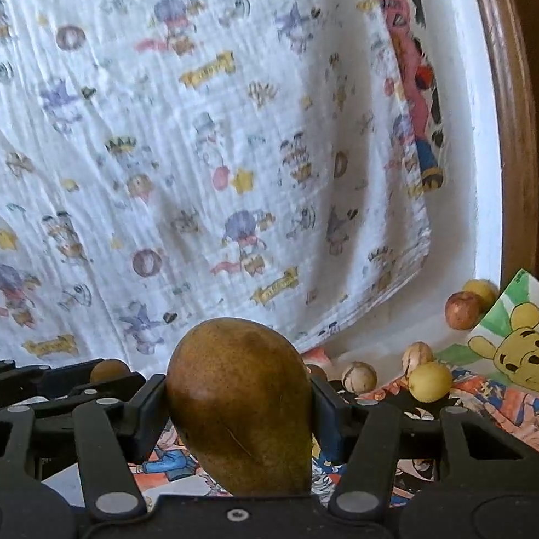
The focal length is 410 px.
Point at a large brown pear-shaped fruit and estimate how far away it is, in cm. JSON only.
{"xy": [238, 384], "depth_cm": 11.5}
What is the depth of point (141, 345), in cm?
52.4
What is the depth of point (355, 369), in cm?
55.4
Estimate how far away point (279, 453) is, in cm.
11.3
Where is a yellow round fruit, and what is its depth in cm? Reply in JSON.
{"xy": [429, 382], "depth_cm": 49.1}
